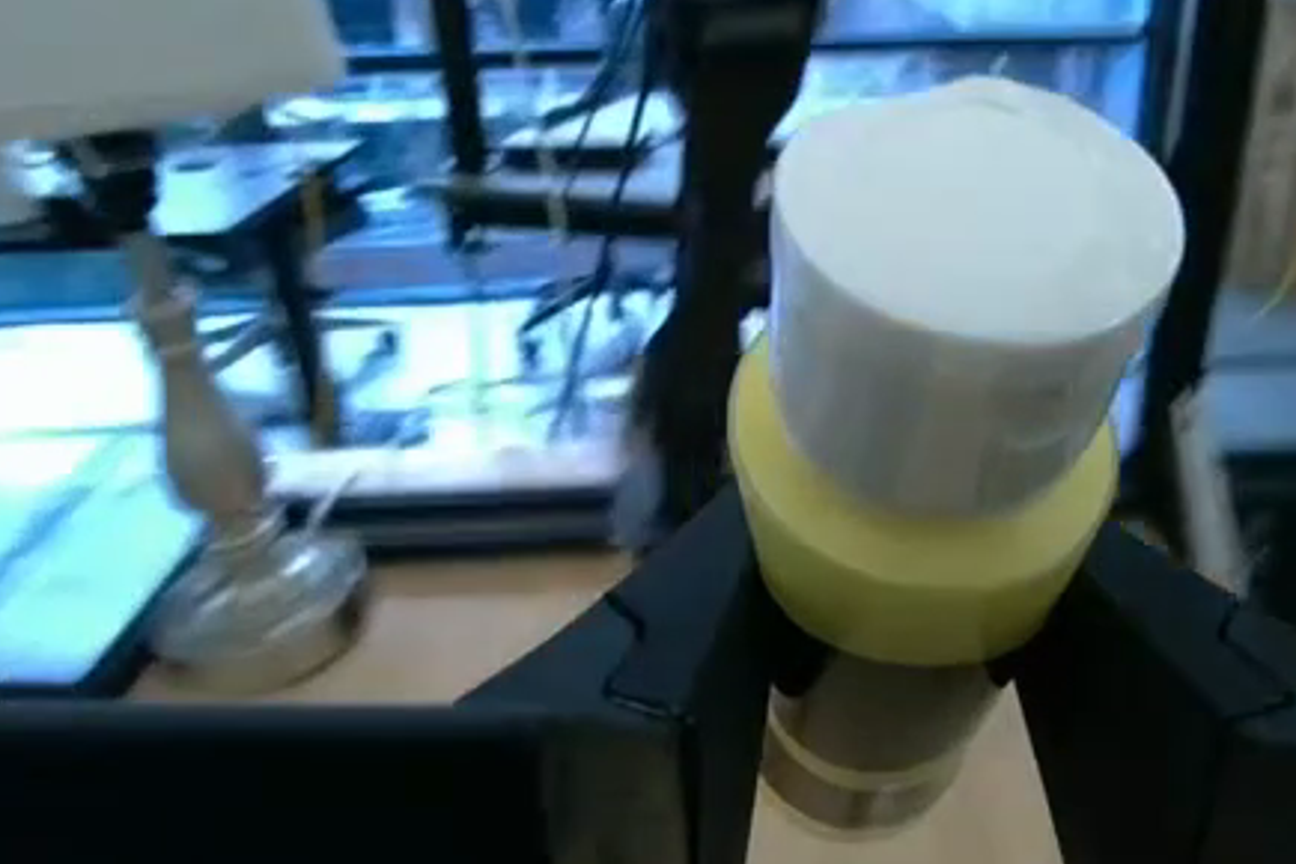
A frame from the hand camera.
Can the hand, opened 0.45 inches, get around the white cap located at x=975, y=210? True or false?
=> False.
